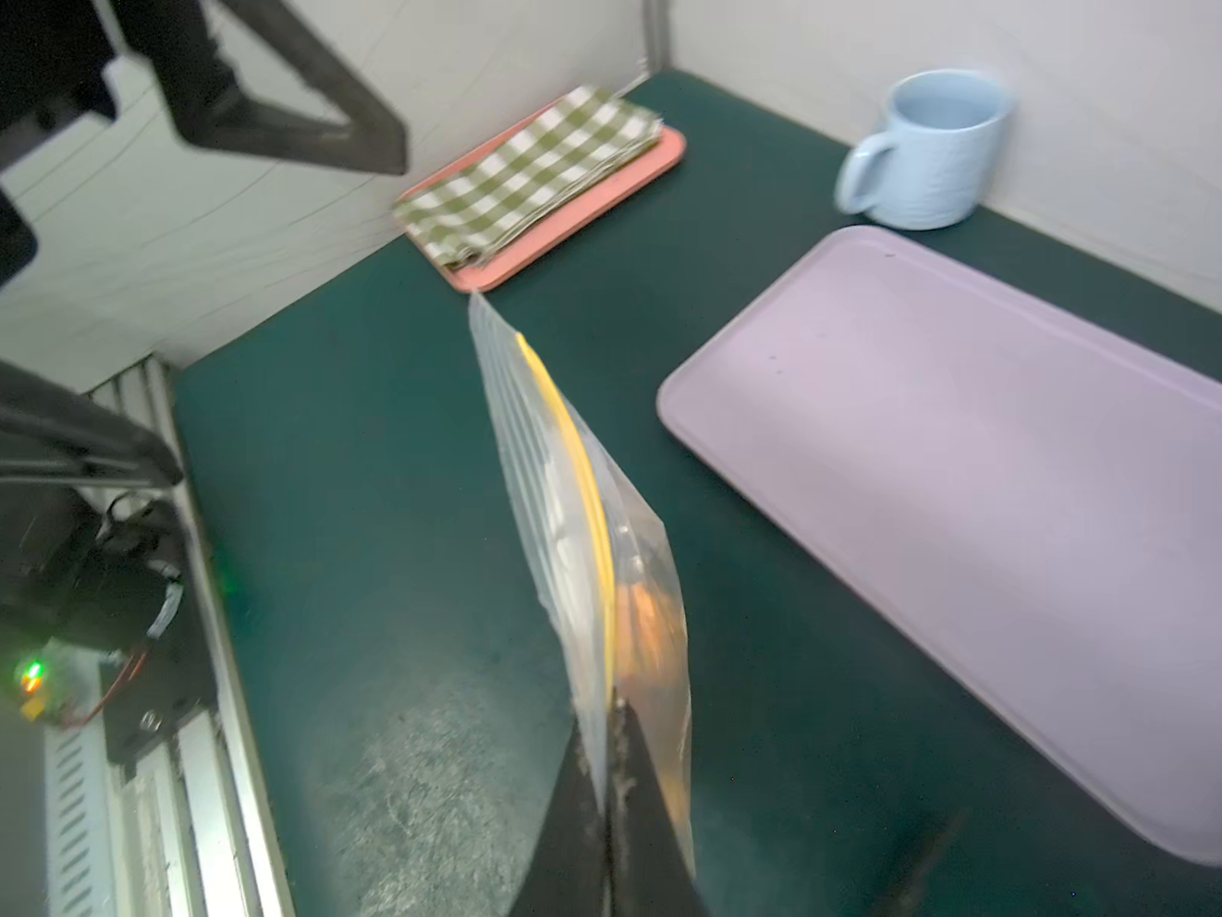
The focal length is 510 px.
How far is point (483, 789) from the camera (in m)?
0.311
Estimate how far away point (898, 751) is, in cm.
28.5
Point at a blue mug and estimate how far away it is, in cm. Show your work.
Location: (914, 173)
Edges: (879, 131), (991, 171)
Size in pixels = √((991 − 879)² + (171 − 131)²) = 119 px
Real size ≈ 10.0 cm
Depth = focal length × real size / size in pixels = 510 × 10.0 / 119 = 42.9 cm
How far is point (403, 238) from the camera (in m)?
0.622
